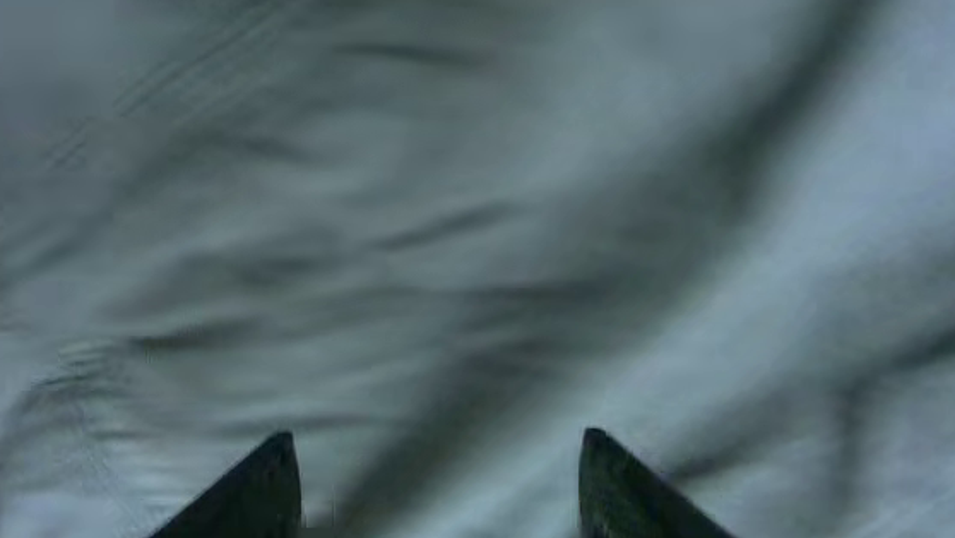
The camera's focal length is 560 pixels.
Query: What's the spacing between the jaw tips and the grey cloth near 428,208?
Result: I'd put it at 0.078 metres.
